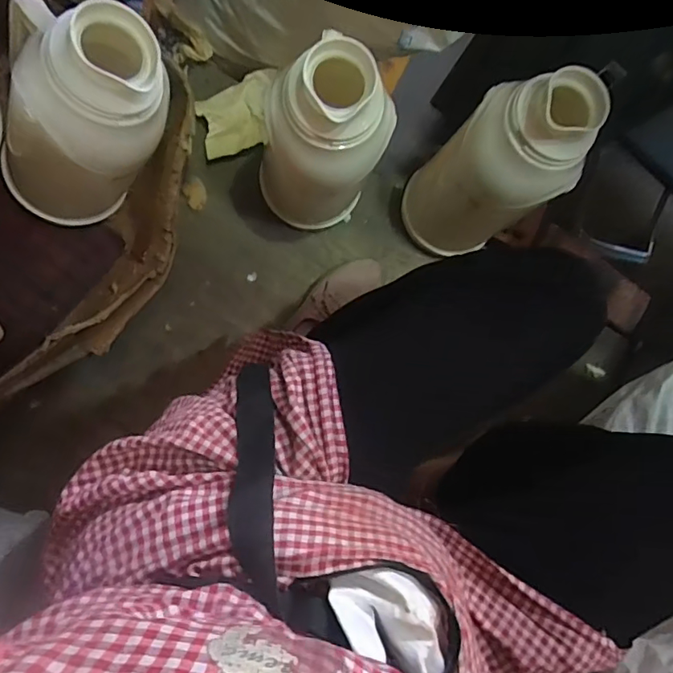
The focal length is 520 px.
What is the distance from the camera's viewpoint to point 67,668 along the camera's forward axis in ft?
0.587

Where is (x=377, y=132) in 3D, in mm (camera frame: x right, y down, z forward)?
(46, -227, 576)

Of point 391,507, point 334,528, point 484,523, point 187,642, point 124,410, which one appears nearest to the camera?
point 187,642

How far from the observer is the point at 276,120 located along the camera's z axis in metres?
0.565

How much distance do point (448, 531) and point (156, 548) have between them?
0.246 m

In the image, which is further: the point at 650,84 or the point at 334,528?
the point at 650,84

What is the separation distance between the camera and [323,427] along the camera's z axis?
41.1 centimetres

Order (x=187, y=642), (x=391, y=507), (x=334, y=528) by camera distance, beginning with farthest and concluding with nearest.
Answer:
(x=391, y=507) → (x=334, y=528) → (x=187, y=642)

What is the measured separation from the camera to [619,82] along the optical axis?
621 mm

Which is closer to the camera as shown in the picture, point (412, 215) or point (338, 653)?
point (338, 653)

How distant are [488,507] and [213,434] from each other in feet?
1.520

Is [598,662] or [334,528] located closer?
[334,528]

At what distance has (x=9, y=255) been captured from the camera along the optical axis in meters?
0.718

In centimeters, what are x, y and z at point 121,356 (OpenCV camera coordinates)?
(-33.7, 3.1, 81.2)

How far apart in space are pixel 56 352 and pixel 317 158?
0.426 m

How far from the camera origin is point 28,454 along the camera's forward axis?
78.9 centimetres

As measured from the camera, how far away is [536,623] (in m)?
0.428

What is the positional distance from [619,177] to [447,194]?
0.471 metres

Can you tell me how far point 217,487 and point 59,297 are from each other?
1.735ft

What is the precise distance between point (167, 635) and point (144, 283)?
0.583 m

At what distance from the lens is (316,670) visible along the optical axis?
20.5 centimetres

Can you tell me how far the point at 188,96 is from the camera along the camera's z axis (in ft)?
2.117

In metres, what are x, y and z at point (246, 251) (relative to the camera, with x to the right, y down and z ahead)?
(-0.146, -0.137, 0.838)
